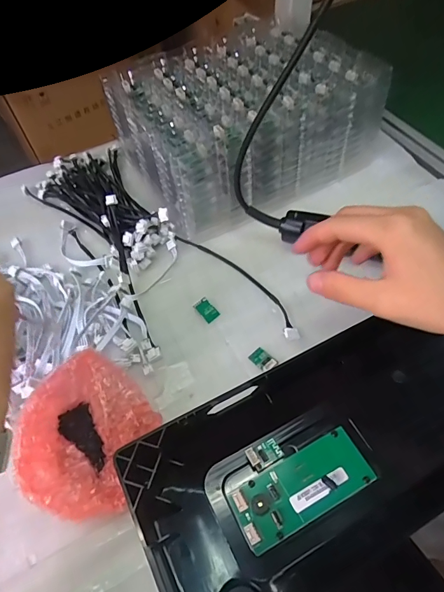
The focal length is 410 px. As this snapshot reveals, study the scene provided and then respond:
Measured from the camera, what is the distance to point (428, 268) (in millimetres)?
249

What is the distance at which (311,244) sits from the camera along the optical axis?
0.984 ft

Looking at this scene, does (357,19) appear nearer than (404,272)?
No

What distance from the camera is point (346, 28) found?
1330 mm

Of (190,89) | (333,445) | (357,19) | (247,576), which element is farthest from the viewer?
(357,19)

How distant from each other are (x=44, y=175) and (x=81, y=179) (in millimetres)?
59

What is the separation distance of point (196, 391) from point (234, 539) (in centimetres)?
12.3

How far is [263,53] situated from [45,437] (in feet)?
1.625

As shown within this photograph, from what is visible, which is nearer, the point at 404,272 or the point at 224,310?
the point at 404,272

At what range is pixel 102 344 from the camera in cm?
39.8

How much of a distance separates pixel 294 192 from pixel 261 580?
0.402 metres

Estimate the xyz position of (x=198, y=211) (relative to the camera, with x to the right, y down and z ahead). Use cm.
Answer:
(-2.8, -10.0, 48.5)

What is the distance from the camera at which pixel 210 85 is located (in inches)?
19.04

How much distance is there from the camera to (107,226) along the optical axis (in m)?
0.471

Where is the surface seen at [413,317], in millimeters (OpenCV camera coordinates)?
(123, 14, 263)

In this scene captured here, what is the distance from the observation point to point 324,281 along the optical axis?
0.946 feet

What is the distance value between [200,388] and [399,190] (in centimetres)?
36.5

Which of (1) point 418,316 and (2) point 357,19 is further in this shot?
(2) point 357,19

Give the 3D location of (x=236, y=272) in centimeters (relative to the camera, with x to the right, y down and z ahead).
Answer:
(1.7, -2.6, 45.2)

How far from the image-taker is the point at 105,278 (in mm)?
449

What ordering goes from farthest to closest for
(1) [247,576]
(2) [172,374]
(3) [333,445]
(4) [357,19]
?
(4) [357,19] > (2) [172,374] > (3) [333,445] > (1) [247,576]

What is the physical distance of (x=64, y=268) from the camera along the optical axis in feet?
1.510

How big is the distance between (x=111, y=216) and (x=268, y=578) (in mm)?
376
